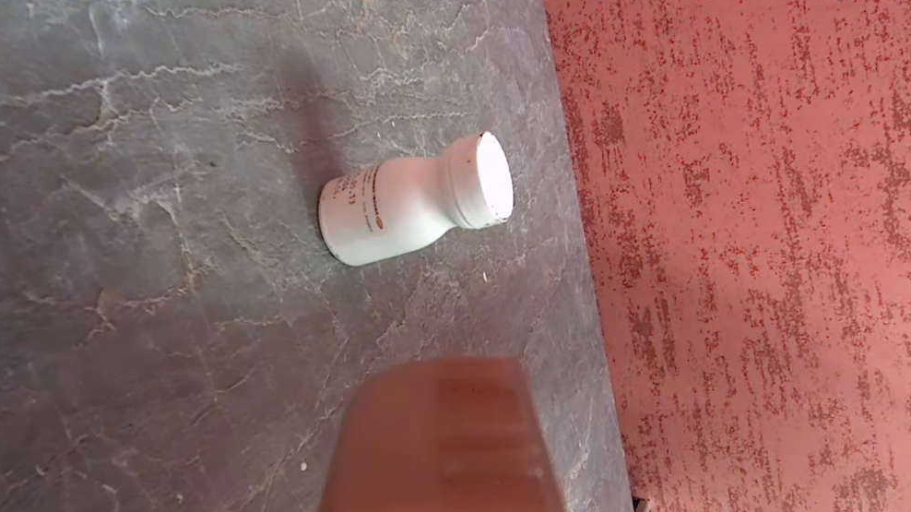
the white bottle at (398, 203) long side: 7.7 centimeters
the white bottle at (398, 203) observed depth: 23.6 centimeters
